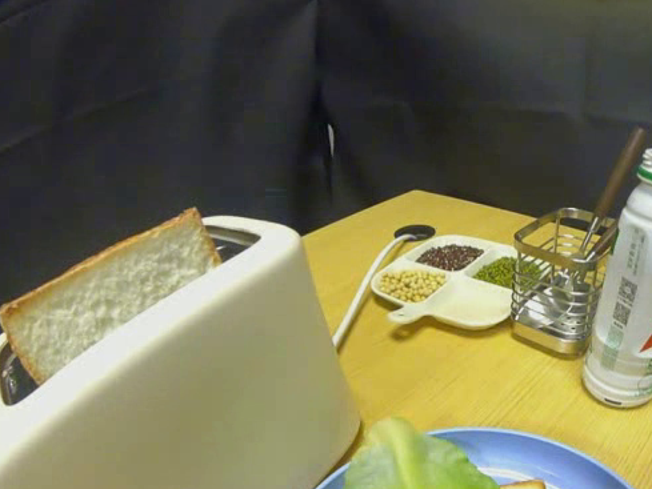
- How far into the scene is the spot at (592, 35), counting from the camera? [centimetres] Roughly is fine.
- 42cm.
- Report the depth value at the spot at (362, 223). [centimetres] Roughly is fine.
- 69cm or so.
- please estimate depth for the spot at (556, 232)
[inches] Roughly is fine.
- The camera is 14in from the spot at (556, 232).
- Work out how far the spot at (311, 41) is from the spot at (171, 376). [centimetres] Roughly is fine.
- Around 83cm.
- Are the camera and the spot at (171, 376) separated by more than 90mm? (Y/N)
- Y
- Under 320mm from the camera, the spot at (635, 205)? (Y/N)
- Y
